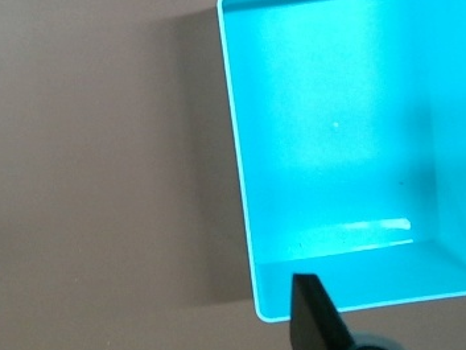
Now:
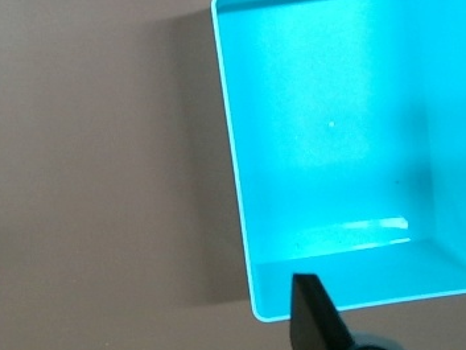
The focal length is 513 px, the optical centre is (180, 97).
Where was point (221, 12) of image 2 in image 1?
[226, 11]
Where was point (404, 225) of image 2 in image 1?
[407, 226]
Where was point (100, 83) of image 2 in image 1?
[104, 82]
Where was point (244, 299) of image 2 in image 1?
[247, 299]
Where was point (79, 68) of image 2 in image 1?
[83, 66]
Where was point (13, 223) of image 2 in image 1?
[16, 222]
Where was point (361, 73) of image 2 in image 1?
[365, 73]
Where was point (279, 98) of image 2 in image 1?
[283, 98]
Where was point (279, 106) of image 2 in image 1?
[283, 106]
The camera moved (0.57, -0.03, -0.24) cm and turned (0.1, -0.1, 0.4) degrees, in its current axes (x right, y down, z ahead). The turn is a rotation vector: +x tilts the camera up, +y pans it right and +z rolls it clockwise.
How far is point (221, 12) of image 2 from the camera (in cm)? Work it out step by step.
Same point in image 1: (226, 11)
Lens distortion: small
Corrected for the turn = (226, 11) rotated by (-0.1, 0.1, -0.4) degrees = (226, 12)
Shift in x = 226 - 221 = 5 px, too small to triangulate
Estimated depth ~ 56.1 cm
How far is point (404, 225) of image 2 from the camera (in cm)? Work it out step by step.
Same point in image 1: (407, 226)
Lens distortion: small
Corrected for the turn = (407, 226) rotated by (-0.1, 0.1, -0.4) degrees = (409, 225)
Shift in x = 409 - 404 = 5 px, too small to triangulate
Estimated depth ~ 59.4 cm
